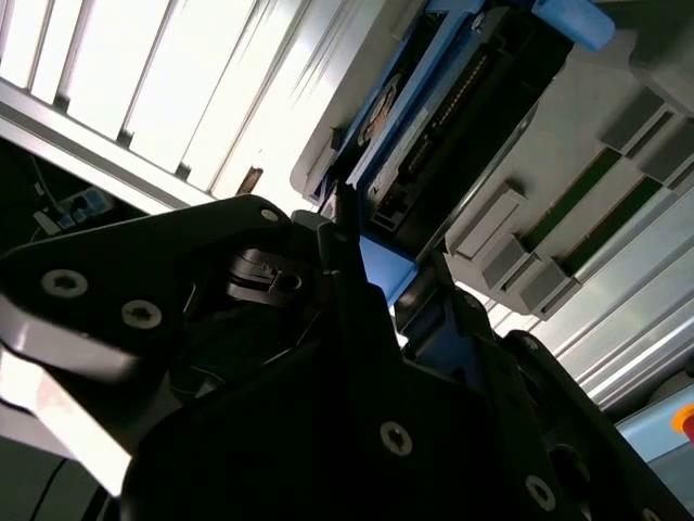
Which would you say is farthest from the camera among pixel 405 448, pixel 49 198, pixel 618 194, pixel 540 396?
pixel 49 198

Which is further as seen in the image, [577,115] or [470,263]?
[470,263]

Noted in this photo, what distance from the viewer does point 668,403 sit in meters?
0.333

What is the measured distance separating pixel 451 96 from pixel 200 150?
0.675 feet

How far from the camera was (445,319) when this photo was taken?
0.114m

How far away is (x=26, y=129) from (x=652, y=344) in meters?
0.480

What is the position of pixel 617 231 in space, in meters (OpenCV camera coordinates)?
(0.179, -0.017, 0.279)

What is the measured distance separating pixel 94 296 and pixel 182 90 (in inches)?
8.74

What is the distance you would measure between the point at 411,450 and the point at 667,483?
18.08 inches

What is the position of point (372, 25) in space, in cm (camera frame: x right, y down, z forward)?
(1.5, -12.8, 23.4)

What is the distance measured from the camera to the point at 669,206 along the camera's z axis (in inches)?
11.22

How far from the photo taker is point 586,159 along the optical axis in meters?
0.262

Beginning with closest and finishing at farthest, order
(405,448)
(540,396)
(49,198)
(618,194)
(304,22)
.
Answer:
(405,448), (540,396), (304,22), (618,194), (49,198)

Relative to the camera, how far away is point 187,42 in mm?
240

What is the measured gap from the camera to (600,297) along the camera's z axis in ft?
1.059

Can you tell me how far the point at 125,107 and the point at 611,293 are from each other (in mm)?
360

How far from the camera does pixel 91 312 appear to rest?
6.4 cm

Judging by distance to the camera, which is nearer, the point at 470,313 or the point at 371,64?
the point at 470,313

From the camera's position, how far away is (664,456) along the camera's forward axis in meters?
0.363

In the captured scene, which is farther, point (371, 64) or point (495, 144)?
point (371, 64)

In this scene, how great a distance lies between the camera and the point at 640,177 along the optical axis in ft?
0.873

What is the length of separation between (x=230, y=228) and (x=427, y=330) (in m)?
0.061

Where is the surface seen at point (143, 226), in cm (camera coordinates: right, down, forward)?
(-4.0, -0.6, 8.6)
